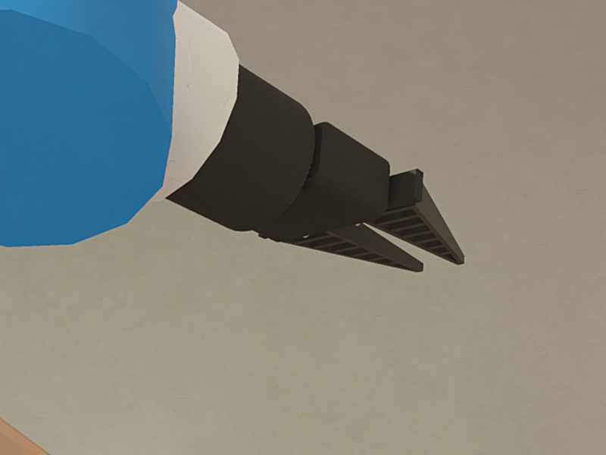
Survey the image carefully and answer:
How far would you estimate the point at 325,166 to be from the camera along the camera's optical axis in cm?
42.8

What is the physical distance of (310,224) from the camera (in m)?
0.472

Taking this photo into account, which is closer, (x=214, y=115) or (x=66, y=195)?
(x=66, y=195)

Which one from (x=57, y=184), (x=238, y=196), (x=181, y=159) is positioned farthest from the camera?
(x=238, y=196)

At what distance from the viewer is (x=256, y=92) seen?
1.342 ft

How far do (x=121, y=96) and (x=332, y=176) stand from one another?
13.7cm

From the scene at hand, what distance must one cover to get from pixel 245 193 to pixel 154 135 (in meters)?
0.091

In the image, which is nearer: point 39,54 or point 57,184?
point 39,54

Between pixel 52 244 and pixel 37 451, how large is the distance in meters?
0.385

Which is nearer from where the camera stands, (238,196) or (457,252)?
(238,196)

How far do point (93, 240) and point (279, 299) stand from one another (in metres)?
0.433

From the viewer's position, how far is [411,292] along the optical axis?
2.004 meters

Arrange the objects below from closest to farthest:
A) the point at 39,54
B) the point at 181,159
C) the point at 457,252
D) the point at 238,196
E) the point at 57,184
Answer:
the point at 39,54, the point at 57,184, the point at 181,159, the point at 238,196, the point at 457,252

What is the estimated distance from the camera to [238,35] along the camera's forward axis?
2.576 meters

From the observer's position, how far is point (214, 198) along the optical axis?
41.2cm

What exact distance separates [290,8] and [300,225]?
226.8 cm

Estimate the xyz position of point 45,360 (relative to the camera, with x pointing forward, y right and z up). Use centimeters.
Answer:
(187.4, -50.1, -25.8)

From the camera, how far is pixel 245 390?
1.837m

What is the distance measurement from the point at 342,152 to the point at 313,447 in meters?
1.391

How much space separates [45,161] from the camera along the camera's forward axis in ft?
1.097

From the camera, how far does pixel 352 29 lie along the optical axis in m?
2.602

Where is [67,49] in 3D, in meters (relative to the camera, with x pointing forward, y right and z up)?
(0.300, -0.073, 0.055)

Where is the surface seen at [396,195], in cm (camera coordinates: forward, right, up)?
(46.0, 4.5, 1.5)
